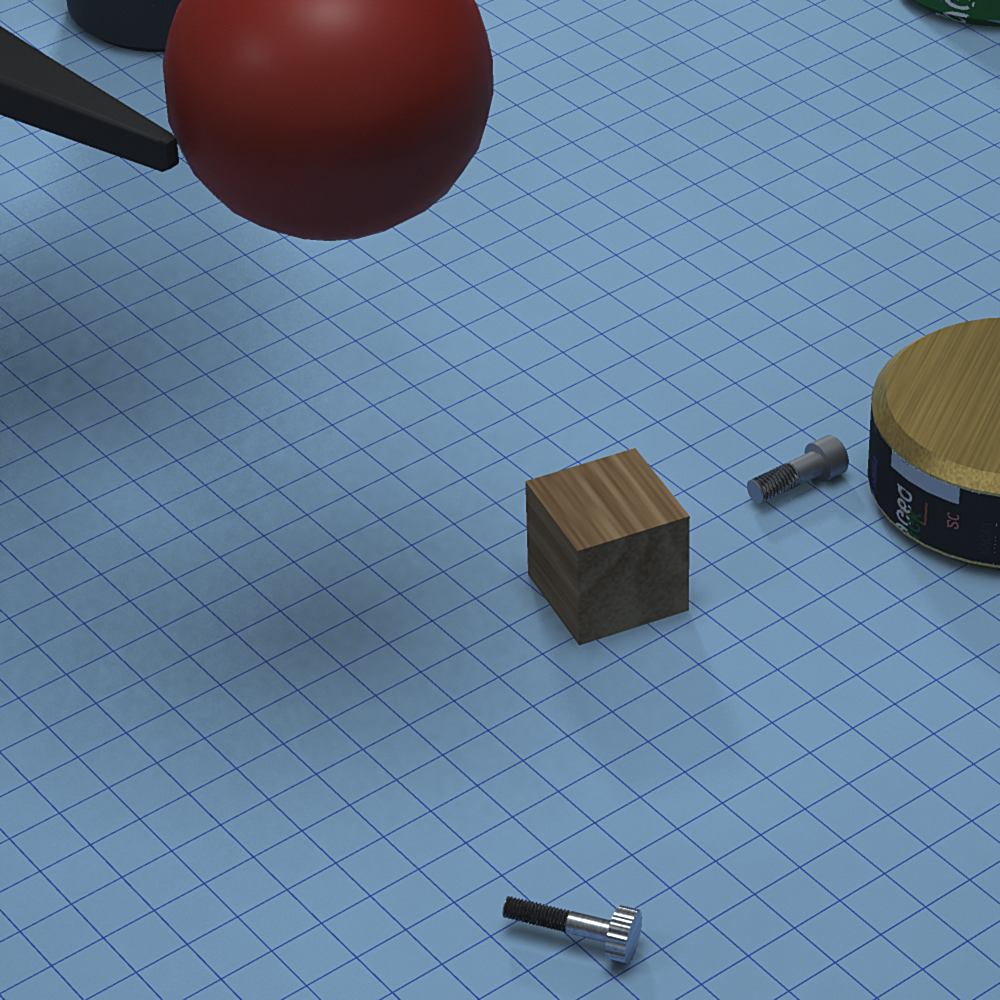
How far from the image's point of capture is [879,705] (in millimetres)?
938

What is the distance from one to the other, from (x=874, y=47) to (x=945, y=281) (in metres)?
0.146

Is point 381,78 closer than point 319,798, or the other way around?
point 381,78

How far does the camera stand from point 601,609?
3.138 ft

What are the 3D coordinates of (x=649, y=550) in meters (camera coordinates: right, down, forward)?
(0.042, 0.014, 0.951)

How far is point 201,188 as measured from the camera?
1.150 metres

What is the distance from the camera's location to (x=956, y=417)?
981 millimetres

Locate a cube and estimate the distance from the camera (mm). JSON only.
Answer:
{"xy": [607, 546], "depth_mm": 943}

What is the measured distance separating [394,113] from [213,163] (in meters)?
0.049

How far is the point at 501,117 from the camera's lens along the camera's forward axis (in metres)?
1.180

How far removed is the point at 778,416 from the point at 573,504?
0.365ft

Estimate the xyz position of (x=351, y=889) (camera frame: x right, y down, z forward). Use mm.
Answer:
(-39, 102, 888)

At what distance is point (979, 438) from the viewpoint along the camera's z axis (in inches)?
38.33

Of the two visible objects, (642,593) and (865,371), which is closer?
(642,593)

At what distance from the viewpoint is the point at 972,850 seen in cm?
89.3

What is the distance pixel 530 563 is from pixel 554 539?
2.8 centimetres

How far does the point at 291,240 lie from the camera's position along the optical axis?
44.25 inches
